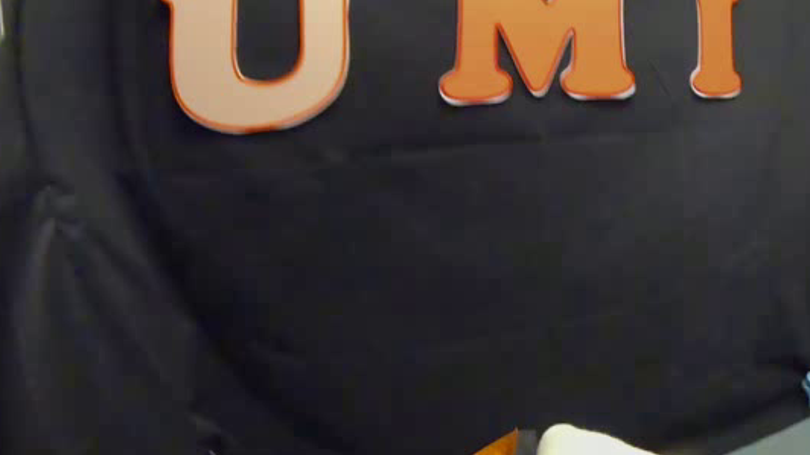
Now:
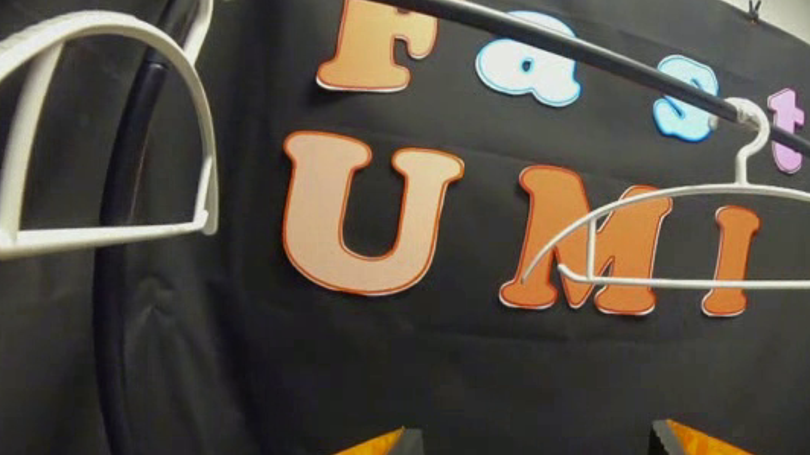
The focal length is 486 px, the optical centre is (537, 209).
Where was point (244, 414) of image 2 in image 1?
[196, 323]
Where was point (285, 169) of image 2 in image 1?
[163, 16]
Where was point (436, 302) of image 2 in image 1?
[366, 120]
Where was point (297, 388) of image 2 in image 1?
[234, 268]
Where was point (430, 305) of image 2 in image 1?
[359, 126]
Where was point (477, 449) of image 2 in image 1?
[461, 297]
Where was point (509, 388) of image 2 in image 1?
[481, 212]
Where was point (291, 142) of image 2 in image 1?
out of view
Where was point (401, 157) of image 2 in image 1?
out of view
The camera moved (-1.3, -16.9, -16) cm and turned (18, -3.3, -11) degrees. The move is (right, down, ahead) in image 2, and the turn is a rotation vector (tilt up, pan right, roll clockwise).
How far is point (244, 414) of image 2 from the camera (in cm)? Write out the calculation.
In image 1: (196, 323)
Lens distortion: too large to triangulate
Depth ≈ 76.2 cm
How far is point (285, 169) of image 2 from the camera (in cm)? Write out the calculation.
In image 1: (163, 16)
Lens distortion: too large to triangulate
Depth ≈ 82.8 cm
